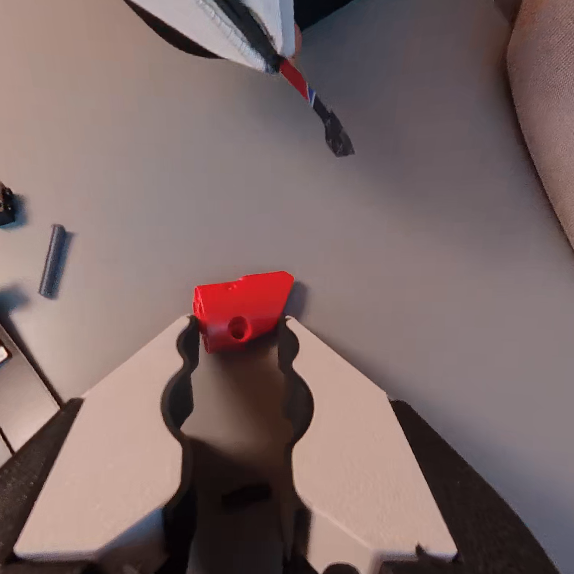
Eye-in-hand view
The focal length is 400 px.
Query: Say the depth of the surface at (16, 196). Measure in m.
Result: About 0.180 metres
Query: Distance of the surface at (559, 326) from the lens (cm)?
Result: About 16.4 centimetres
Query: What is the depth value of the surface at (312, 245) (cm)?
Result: About 17.5 centimetres
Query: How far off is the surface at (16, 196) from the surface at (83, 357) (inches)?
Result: About 3.4 inches
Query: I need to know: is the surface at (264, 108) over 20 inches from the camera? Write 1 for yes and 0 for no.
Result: 0
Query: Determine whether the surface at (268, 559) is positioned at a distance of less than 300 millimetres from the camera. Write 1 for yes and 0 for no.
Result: 1
